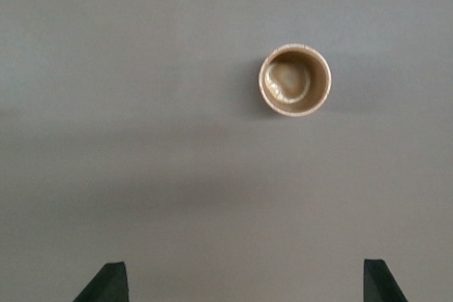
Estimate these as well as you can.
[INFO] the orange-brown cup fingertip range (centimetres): 40.9
